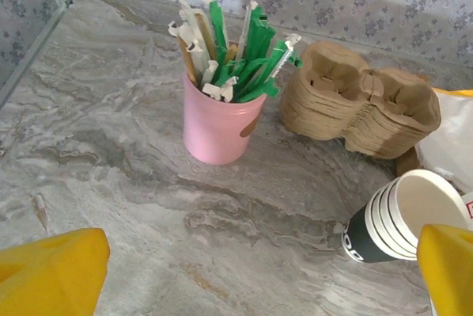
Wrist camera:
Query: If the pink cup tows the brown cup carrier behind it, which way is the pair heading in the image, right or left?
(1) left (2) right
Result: (1)
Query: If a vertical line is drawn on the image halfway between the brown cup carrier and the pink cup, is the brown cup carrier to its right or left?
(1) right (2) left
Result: (1)
